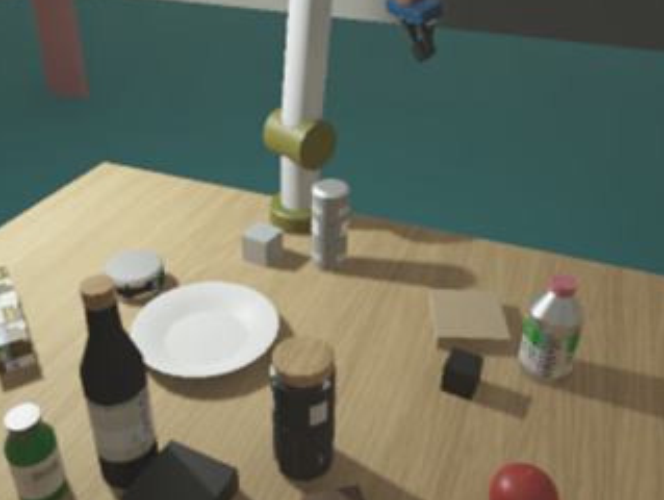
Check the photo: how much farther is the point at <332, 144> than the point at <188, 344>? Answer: About 18.9 centimetres.
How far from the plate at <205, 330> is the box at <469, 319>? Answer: About 34.9 centimetres.
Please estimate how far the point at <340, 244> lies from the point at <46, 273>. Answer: About 43.9 centimetres.
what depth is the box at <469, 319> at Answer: About 88.7 centimetres.
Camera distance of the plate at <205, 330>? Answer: About 88.5 centimetres.
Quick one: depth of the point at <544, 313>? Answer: About 77.6 centimetres.
